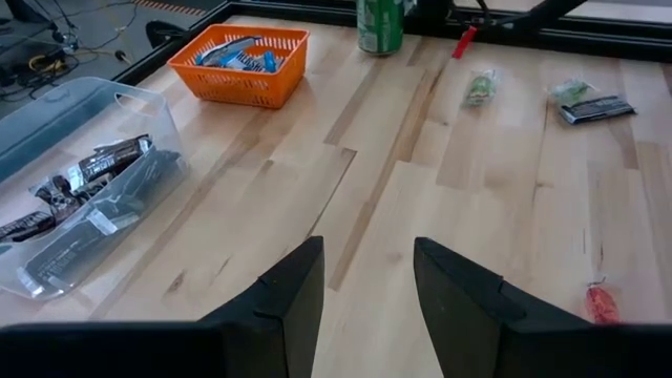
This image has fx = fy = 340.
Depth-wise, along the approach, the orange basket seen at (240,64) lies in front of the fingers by 34.8 centimeters.
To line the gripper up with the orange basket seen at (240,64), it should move 13.2 centimeters to the left and 6.0 centimeters up.
